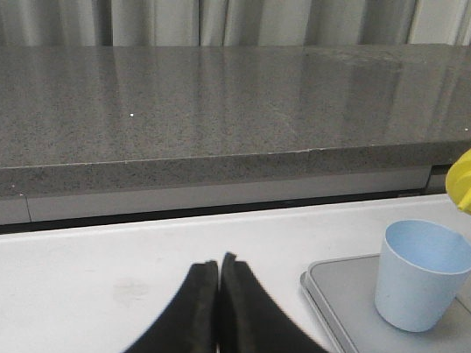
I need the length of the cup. 4.0 inches
